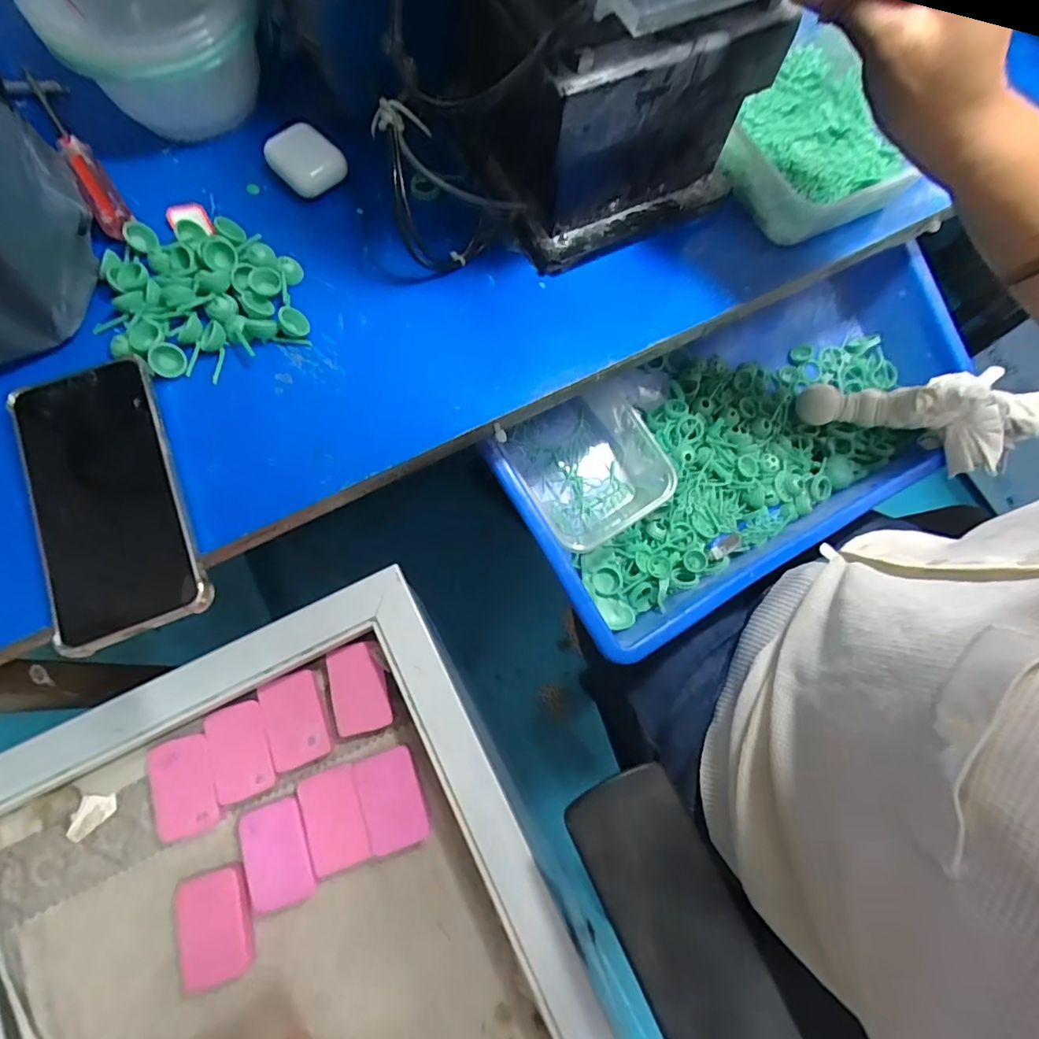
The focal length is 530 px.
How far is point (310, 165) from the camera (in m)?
0.363
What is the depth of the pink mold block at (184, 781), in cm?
42.1
